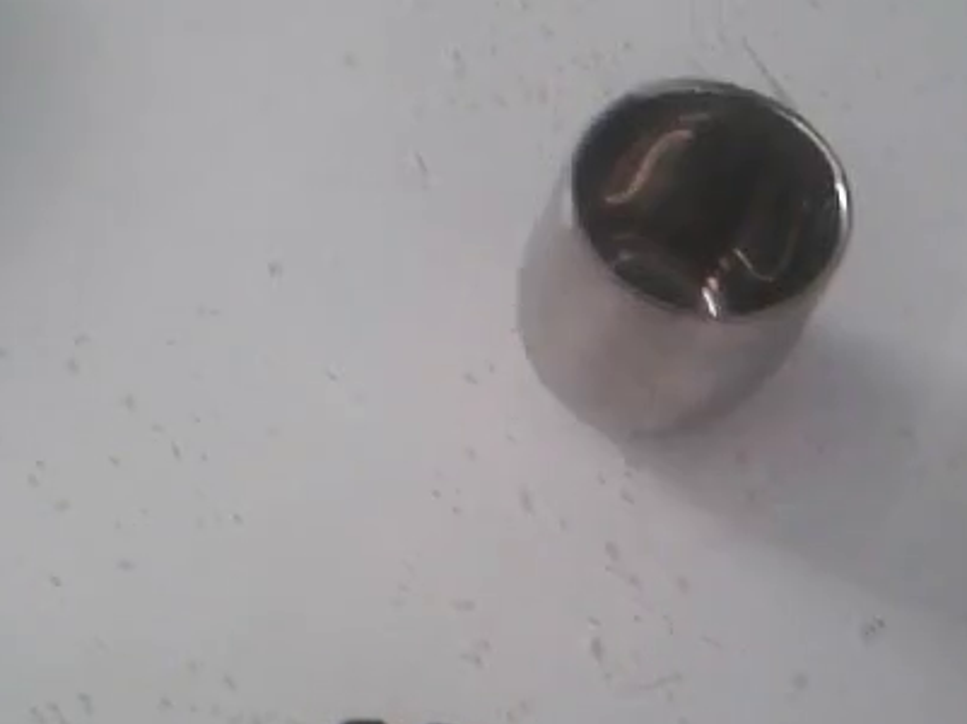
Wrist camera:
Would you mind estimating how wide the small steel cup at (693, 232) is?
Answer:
6.7 centimeters
